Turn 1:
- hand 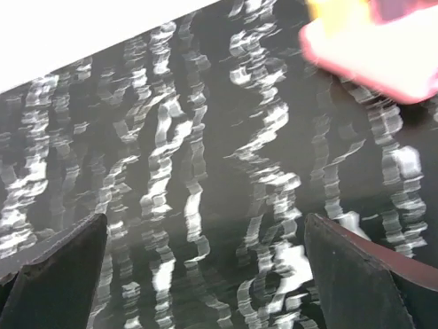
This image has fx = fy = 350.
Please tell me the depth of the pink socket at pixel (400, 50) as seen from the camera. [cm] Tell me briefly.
Estimated at 29.2 cm.
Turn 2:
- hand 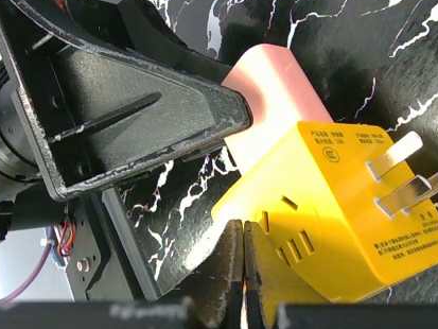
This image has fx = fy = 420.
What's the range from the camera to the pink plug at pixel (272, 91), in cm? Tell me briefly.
The pink plug at pixel (272, 91) sits about 16.2 cm away.
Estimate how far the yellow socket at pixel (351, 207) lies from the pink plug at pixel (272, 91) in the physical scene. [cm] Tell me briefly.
6.1 cm or so.
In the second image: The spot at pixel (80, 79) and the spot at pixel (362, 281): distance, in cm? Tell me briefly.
That's roughly 13.4 cm.
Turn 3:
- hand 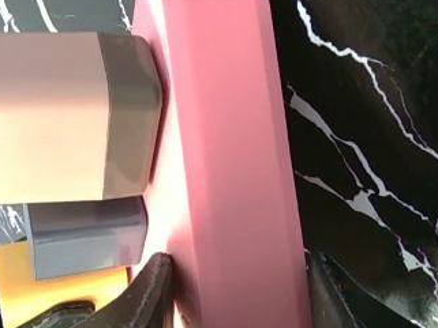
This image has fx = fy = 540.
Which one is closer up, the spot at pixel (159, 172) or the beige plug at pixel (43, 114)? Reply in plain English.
The beige plug at pixel (43, 114), by the look of it.
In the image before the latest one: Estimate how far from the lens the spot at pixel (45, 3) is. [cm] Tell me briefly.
17.5 cm or so.
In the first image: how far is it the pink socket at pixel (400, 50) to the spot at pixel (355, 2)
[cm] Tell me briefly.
5.6 cm or so.
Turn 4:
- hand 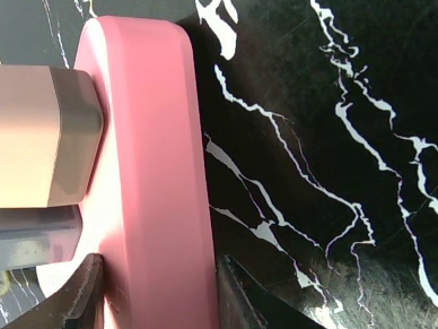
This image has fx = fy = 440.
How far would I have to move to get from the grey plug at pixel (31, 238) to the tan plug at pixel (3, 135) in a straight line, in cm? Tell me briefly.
Roughly 4.9 cm in a straight line.
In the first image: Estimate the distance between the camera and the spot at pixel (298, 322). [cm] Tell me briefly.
About 27.3 cm.
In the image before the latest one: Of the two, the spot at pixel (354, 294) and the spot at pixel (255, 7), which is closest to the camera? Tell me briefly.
It's the spot at pixel (354, 294).
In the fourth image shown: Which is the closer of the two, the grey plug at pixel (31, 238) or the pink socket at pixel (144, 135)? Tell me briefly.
The pink socket is the nearer one.
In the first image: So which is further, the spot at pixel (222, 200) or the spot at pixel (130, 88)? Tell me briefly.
I think the spot at pixel (130, 88).
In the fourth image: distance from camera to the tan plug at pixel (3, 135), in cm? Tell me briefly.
Looks like 11.3 cm.
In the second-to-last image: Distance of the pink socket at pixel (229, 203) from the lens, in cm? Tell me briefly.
Roughly 12.6 cm from the viewpoint.
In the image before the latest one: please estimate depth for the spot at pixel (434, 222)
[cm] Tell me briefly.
13.6 cm.
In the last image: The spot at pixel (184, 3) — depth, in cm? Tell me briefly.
Roughly 15.2 cm from the viewpoint.
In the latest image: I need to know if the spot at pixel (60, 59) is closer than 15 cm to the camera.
Nope.
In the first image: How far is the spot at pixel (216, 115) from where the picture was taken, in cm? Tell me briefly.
It's roughly 39.0 cm from the lens.
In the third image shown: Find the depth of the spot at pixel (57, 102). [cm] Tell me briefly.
That's 12.2 cm.
